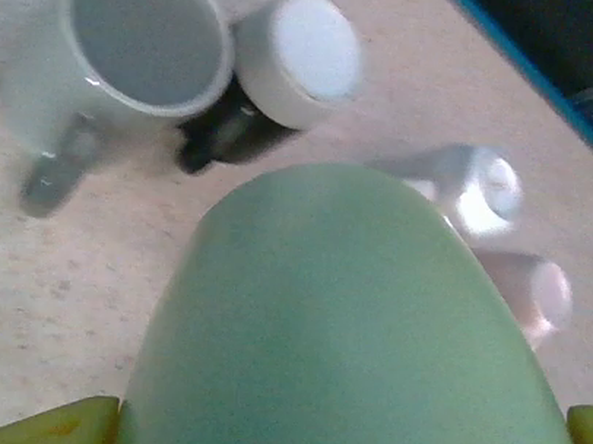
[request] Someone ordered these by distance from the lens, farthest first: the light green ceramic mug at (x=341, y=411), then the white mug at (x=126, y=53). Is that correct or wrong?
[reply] wrong
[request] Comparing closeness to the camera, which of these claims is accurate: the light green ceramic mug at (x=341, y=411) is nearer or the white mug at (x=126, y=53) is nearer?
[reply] the light green ceramic mug is nearer
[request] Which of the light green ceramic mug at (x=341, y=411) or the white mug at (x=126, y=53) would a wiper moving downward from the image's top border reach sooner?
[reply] the white mug
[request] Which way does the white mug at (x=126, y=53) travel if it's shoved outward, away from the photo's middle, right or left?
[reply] left
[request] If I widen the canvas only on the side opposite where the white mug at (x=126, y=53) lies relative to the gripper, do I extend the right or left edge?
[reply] right
